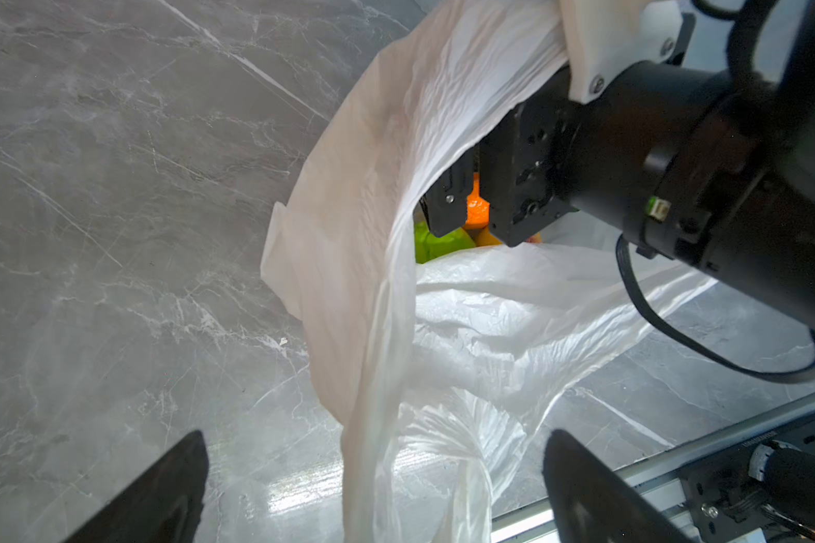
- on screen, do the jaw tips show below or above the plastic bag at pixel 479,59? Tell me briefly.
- In the 2D image, the jaw tips are below the plastic bag at pixel 479,59.
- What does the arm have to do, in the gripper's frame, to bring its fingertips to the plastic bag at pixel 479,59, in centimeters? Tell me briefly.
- You'd move 3.5 cm to the right, 9.0 cm up and 7.7 cm forward.
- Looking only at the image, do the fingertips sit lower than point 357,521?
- No.
